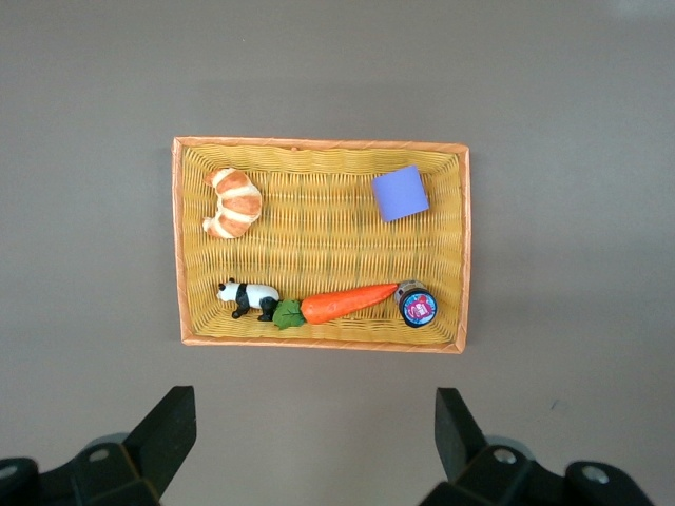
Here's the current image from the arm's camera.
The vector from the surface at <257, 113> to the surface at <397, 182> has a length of 234 mm.
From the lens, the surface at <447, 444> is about 132 mm away.
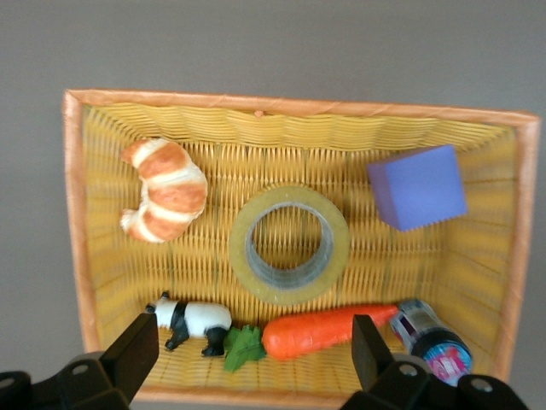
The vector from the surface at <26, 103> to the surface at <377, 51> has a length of 357 mm.
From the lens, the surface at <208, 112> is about 283 mm away.
